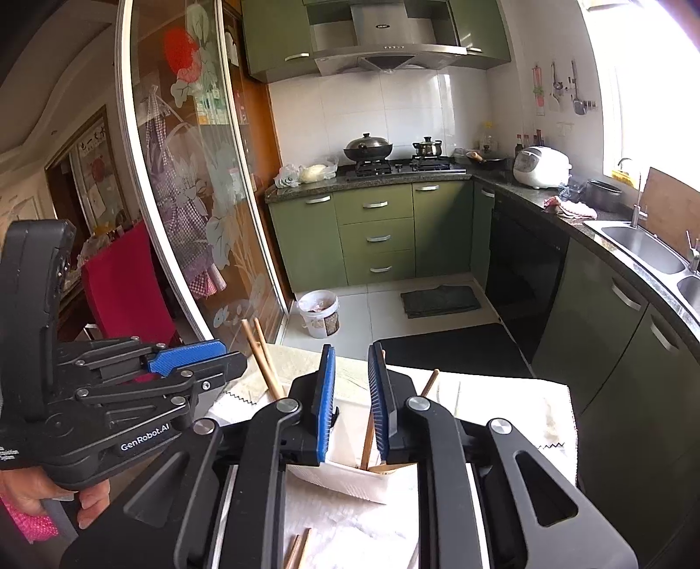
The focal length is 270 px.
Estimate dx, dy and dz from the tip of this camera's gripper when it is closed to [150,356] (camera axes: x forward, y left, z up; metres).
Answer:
(0.008, 0.129, -0.007)

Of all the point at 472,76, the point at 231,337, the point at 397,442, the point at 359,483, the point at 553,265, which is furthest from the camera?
the point at 472,76

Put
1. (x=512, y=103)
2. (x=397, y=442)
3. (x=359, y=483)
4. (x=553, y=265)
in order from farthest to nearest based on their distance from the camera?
(x=512, y=103), (x=553, y=265), (x=359, y=483), (x=397, y=442)

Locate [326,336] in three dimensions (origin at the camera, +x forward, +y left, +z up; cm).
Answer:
(159.2, 12.8, -28.2)

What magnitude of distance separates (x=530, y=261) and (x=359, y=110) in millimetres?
1549

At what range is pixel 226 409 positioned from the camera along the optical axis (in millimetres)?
403

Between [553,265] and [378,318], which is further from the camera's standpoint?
[378,318]

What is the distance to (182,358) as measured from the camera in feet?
0.489

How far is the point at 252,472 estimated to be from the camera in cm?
4.9

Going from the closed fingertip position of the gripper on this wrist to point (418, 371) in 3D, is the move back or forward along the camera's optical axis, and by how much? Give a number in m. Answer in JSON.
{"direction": "forward", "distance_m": 0.297}

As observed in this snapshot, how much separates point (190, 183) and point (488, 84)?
218.1 cm

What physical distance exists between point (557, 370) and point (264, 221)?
1.690 m

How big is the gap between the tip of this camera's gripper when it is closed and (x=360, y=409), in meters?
0.117

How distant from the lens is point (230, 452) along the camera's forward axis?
62 mm

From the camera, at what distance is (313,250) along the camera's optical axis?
5.625ft

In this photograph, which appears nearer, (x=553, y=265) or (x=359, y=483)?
(x=359, y=483)

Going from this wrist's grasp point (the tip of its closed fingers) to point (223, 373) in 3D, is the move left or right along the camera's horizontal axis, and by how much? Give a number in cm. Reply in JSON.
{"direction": "left", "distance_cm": 7.8}

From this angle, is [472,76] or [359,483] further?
[472,76]

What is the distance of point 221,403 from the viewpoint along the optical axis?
0.413m

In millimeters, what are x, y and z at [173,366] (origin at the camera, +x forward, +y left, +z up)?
(142, 112, -50)

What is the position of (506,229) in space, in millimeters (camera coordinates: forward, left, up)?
(1131, -777, 292)

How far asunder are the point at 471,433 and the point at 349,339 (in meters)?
1.508

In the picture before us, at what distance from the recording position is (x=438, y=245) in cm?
168.0

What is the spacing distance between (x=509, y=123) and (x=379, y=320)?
170.3 cm

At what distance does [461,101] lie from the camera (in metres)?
1.570

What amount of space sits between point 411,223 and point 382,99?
100.0 centimetres

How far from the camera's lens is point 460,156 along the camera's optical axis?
67.21 inches
